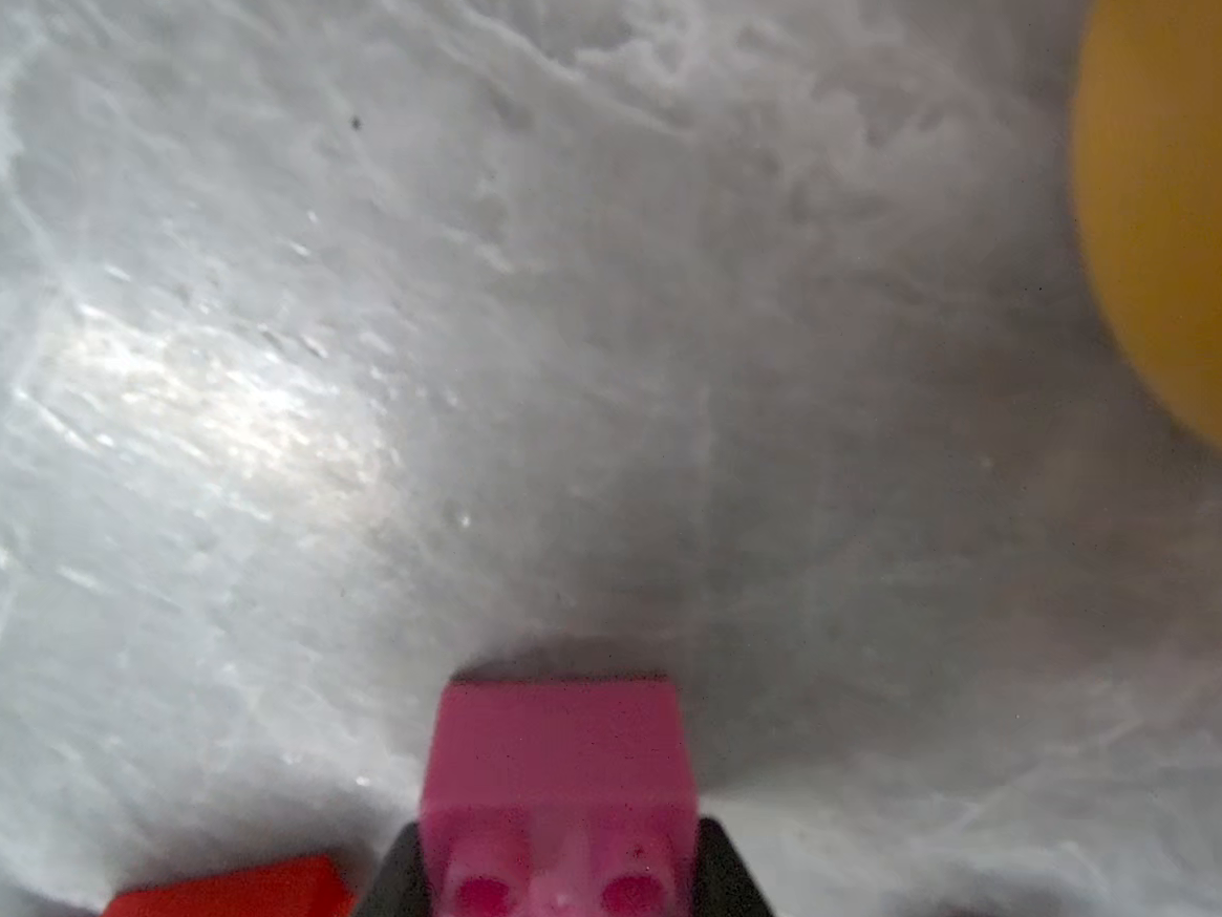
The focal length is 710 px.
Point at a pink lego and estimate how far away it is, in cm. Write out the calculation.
Location: (559, 787)
Edges: (423, 855), (694, 849)
Size in pixels = √((694 − 423)² + (855 − 849)²) = 271 px
True size ≈ 3.1 cm
Depth = focal length × true size ÷ size in pixels = 710 × 3.1 ÷ 271 = 8.1 cm
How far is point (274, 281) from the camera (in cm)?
7.7
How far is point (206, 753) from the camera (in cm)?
10.3
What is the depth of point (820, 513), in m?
0.09
